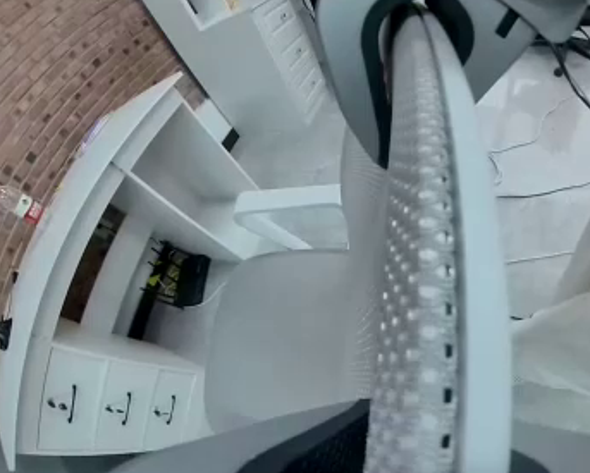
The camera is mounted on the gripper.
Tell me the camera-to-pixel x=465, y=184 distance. 58mm
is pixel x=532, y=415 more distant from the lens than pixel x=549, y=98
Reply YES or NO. NO
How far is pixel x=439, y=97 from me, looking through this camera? 76mm
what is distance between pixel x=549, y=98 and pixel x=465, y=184 1804mm
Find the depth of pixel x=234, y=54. 1351mm
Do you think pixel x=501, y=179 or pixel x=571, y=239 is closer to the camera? pixel x=571, y=239
